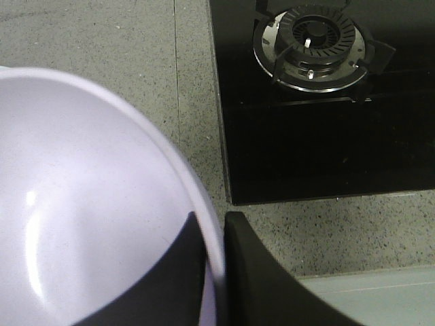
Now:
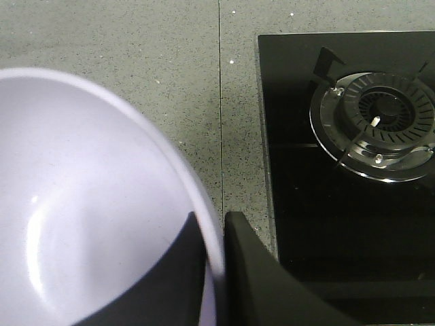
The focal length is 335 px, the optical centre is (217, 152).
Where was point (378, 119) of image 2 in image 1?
[309, 40]
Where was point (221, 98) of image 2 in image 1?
[175, 38]
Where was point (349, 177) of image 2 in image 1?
[287, 92]
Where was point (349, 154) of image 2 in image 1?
[285, 71]
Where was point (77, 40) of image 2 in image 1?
[42, 1]
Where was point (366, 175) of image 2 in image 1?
[300, 88]
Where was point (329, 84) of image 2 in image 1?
[269, 19]
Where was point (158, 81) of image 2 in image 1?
[117, 29]
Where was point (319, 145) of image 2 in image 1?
[262, 69]
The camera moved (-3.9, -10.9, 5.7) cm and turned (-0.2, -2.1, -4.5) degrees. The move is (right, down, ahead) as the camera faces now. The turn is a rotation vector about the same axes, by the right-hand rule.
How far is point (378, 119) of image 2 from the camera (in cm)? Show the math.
Same point in image 1: (309, 40)
Lens distortion: small
Corrected for the turn = (309, 40) rotated by (0.2, 2.1, 4.5) degrees = (331, 46)
Shift in y = 46 - 119 = -73 px
Pixels from centre = 46 - 152 = -106 px
Depth = (focal length × move down - pixels from centre × move ahead) / shift = (335 × (-10.9) - (-106) × 5.7) / (-73) = (-3651.5 - (-604.2)) / (-73) = -3047.3 / (-73) = 41.7 cm
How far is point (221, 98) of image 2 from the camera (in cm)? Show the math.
Same point in image 1: (175, 38)
Lens distortion: small
Corrected for the turn = (175, 38) rotated by (0.2, 2.1, 4.5) degrees = (196, 35)
Shift in y = 35 - 98 = -63 px
Pixels from centre = 35 - 152 = -117 px
Depth = (focal length × move down - pixels from centre × move ahead) / shift = (335 × (-10.9) - (-117) × 5.7) / (-63) = (-3651.5 - (-666.9)) / (-63) = -2984.6 / (-63) = 47.4 cm
